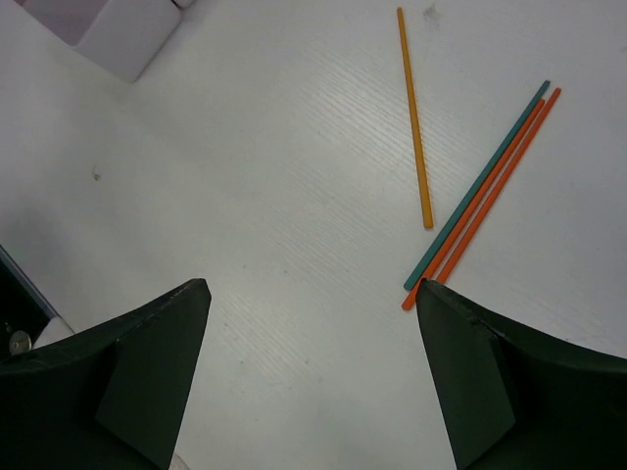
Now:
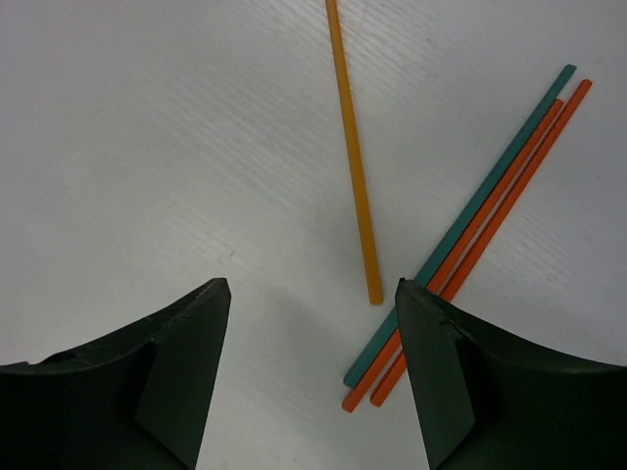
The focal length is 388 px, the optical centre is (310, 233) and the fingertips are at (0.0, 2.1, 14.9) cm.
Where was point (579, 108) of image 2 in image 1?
[553, 107]
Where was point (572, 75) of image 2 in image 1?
[549, 86]
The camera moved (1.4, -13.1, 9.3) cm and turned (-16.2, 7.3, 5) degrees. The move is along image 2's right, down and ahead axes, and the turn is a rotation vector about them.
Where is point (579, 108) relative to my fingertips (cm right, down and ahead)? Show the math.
In image 1: (553, 107)
Lens distortion: small
Corrected for the turn = (553, 107) rotated by (16.2, -7.3, -5) degrees = (501, -37)
Shift in y = -37 - 108 = -145 px
Pixels from centre = -37 - 233 = -270 px
Depth = (focal length * move down - pixels from centre * move ahead) / shift = (388 * (-13.1) - (-270) * 9.3) / (-145) = (-5082.8 - (-2511)) / (-145) = -2571.8 / (-145) = 17.7 cm
Right of the camera ~ 12.5 cm
Down from the camera ~ -5.8 cm
From the fingertips = (right, down, depth) - fingertips = (12.5, -5.8, 17.7) - (0.0, 2.1, 14.9) = (12.5, -7.9, 2.8) cm
Between the fingers? no
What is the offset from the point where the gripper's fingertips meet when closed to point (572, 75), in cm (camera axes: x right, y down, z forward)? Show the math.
In image 1: (549, 86)
Lens distortion: small
Corrected for the turn = (549, 86) rotated by (16.2, -7.3, -5) degrees = (499, -63)
Shift in y = -63 - 75 = -138 px
Pixels from centre = -63 - 233 = -296 px
Depth = (focal length * move down - pixels from centre * move ahead) / shift = (388 * (-13.1) - (-296) * 9.3) / (-138) = (-5082.8 - (-2752.8)) / (-138) = -2330 / (-138) = 16.9 cm
Right of the camera ~ 11.6 cm
Down from the camera ~ -7.0 cm
From the fingertips = (right, down, depth) - fingertips = (11.6, -7.0, 16.9) - (0.0, 2.1, 14.9) = (11.6, -9.1, 2.0) cm
Between the fingers? no
